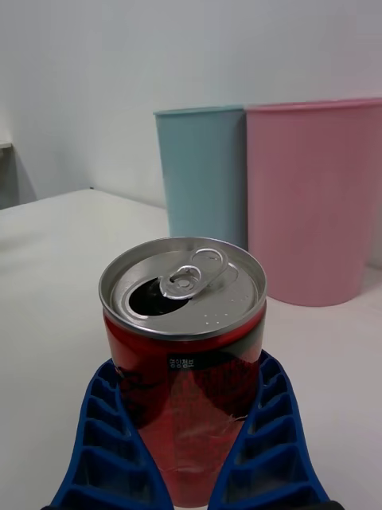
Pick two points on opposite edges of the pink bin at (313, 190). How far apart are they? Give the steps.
Real size ≈ 22.0 cm
Edge pixels: (314, 103), (317, 305)
Size in pixels = sqrt((317 - 314)^2 + (305 - 103)^2) = 202 px
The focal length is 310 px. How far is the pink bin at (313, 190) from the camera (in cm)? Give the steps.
Distance from the camera = focal length * real size / size in pixels = 310 * 22.0 / 202 = 33.8 cm
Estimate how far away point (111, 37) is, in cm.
69.3
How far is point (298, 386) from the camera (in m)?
0.274
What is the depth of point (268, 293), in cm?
40.0
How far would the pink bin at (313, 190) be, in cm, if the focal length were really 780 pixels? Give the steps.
Distance from the camera = focal length * real size / size in pixels = 780 * 22.0 / 202 = 85.0 cm
